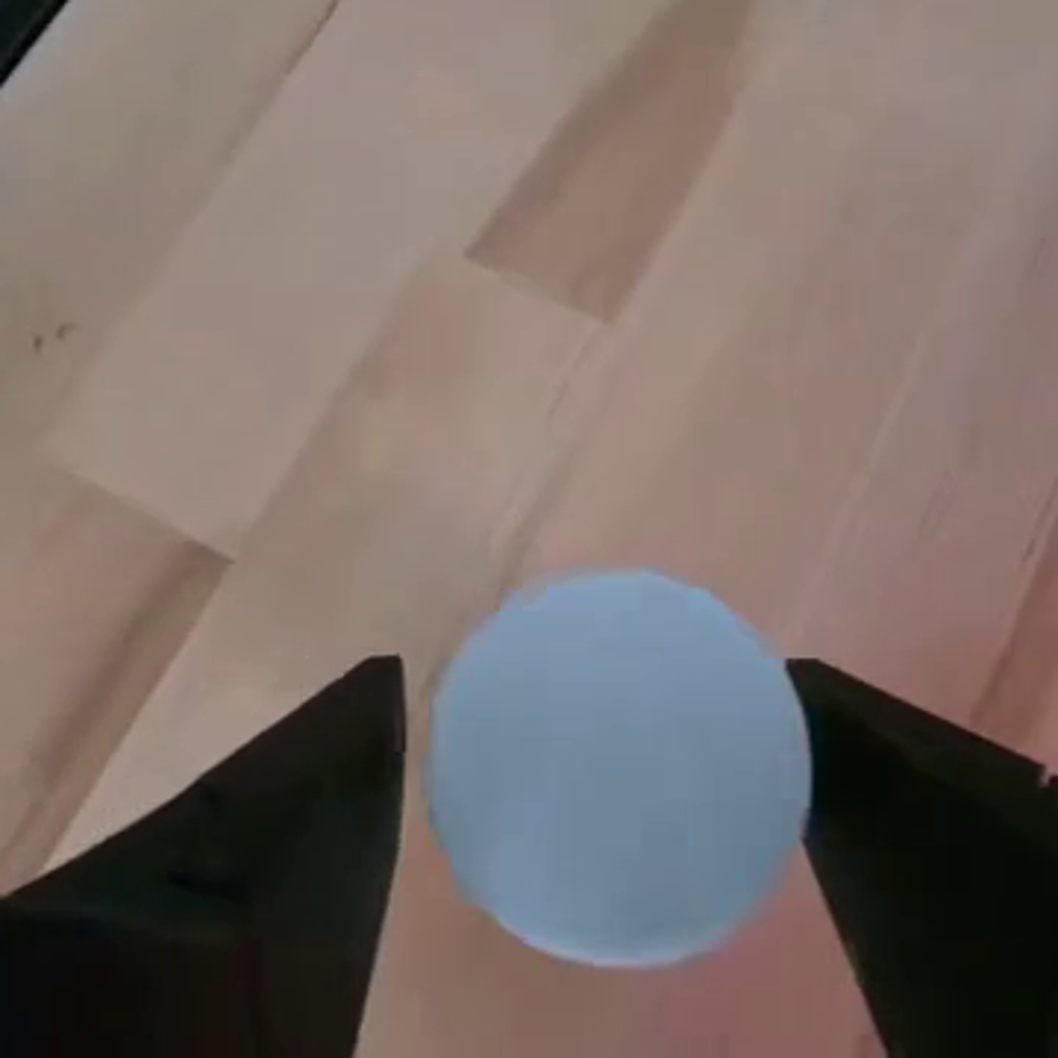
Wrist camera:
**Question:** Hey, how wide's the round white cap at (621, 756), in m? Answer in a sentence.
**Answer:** Edge to edge, the round white cap at (621, 756) spans 0.035 metres.

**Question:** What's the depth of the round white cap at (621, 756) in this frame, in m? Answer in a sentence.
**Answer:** Relative to the camera, the round white cap at (621, 756) sits at a depth of 0.087 metres.

